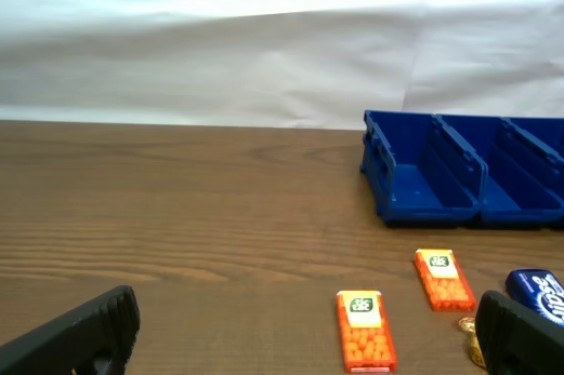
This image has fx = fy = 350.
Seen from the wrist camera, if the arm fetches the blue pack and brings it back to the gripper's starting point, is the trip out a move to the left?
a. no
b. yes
a.
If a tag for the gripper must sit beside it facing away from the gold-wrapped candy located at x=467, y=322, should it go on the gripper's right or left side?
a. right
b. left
b.
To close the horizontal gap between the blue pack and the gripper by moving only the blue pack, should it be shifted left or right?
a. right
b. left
b.
